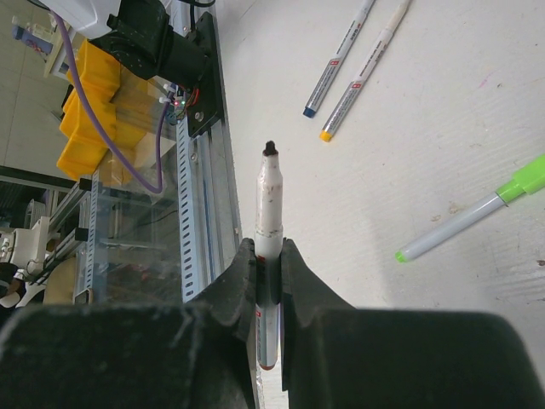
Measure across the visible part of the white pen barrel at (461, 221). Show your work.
Real size ≈ 6.7 cm
Endpoints: (403, 256), (500, 198)
Apparent size = √((500 - 403)² + (256 - 198)²) = 113 px
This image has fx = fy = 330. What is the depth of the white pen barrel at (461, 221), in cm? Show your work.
Distance = focal length × real size / apparent size = 330 × 6.7 / 113 = 19.6 cm
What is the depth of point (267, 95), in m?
0.367
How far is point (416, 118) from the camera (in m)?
0.240
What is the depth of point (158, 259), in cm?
49.2
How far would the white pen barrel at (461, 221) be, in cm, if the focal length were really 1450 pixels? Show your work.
Distance = focal length × real size / apparent size = 1450 × 6.7 / 113 = 86.0 cm
